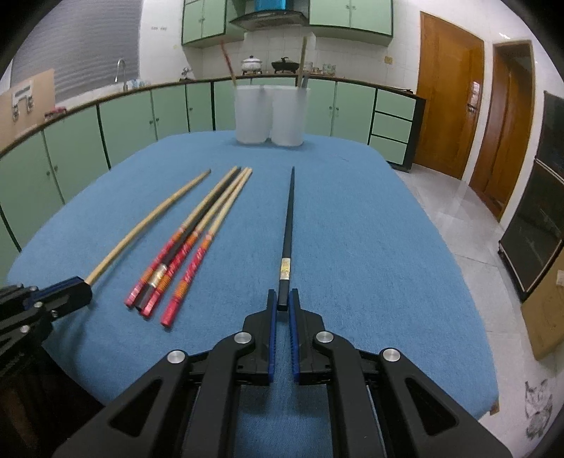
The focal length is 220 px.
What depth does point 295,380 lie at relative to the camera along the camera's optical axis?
0.224ft

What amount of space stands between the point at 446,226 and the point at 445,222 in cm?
4.9

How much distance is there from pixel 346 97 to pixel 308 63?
1.684ft

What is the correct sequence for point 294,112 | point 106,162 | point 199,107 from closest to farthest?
point 294,112 < point 106,162 < point 199,107

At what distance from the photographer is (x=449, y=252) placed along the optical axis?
178 millimetres

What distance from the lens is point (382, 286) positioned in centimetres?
14.5

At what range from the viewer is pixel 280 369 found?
3.94 inches

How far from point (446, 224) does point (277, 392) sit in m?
1.522

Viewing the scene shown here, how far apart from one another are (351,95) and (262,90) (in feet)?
5.551

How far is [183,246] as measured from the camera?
0.165 metres

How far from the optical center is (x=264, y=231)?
0.616 feet

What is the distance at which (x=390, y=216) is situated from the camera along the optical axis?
0.220m

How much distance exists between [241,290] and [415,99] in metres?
2.111

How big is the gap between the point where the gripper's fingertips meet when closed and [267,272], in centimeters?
3.0

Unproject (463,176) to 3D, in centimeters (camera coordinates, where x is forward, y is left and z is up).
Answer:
(194.8, -230.9, 81.1)

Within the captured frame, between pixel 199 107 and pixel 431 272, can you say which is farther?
pixel 199 107

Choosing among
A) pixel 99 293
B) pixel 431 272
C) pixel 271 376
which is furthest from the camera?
pixel 431 272

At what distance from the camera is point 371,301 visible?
0.444ft

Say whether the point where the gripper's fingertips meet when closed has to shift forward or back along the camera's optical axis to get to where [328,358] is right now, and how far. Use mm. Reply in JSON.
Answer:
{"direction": "back", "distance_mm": 58}

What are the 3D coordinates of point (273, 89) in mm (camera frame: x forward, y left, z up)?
(328, 16, 278)

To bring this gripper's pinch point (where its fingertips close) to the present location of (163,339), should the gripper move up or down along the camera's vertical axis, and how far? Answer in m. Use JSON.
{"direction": "down", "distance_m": 0.023}

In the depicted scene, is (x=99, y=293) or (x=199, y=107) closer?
(x=99, y=293)

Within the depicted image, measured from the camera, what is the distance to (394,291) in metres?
0.142

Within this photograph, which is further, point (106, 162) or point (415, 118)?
point (415, 118)

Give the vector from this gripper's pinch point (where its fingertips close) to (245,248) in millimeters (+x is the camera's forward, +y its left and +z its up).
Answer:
(42, 31, 30)

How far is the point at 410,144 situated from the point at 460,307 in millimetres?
2046

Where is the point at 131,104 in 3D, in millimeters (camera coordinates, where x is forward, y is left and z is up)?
(1040, 1087, 984)
